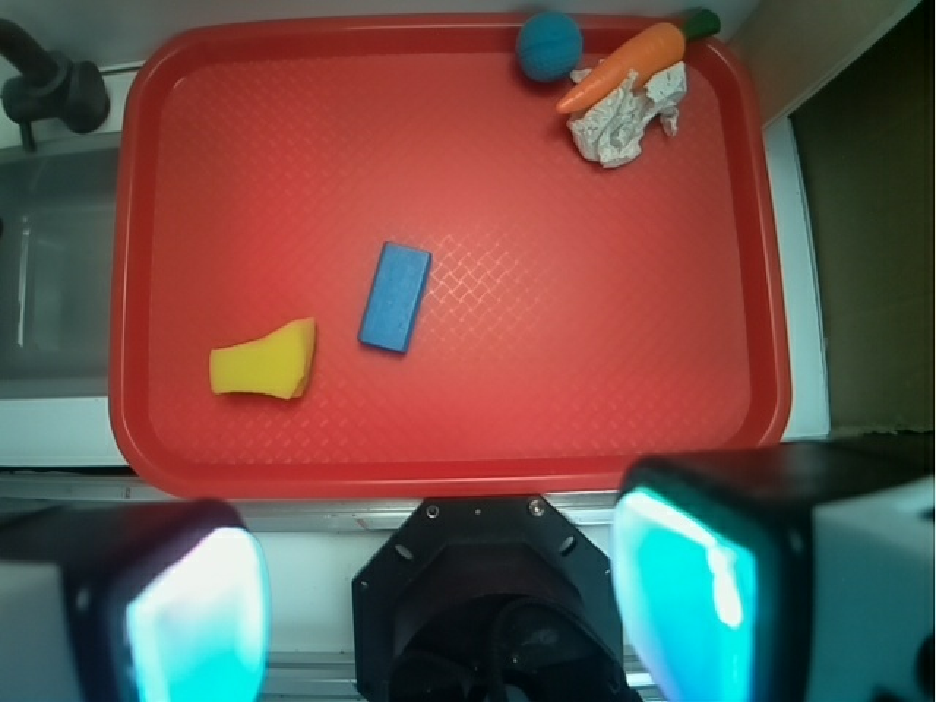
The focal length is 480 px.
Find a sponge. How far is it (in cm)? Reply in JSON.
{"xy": [265, 363], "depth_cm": 26.5}
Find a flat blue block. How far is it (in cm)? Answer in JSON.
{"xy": [395, 297], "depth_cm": 28.0}
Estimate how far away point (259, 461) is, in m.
0.289
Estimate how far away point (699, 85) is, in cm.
31.2
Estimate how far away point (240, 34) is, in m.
0.297
